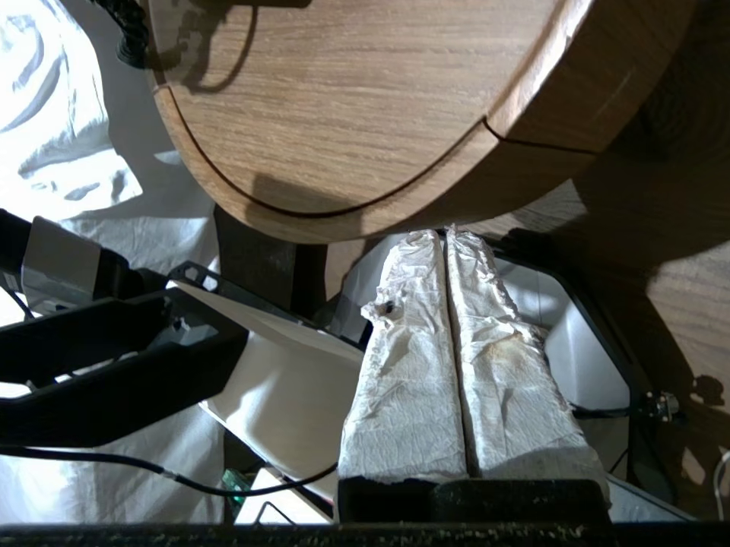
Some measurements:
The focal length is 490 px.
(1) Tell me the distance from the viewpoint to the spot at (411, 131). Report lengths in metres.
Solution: 0.255 metres
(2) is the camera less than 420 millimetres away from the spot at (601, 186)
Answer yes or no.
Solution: No
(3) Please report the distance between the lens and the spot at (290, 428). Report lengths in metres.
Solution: 0.336 metres
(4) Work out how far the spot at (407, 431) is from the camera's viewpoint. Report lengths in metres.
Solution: 0.074 metres
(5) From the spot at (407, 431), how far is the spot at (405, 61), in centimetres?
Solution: 22.0 centimetres
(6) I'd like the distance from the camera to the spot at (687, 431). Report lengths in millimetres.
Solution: 720 millimetres
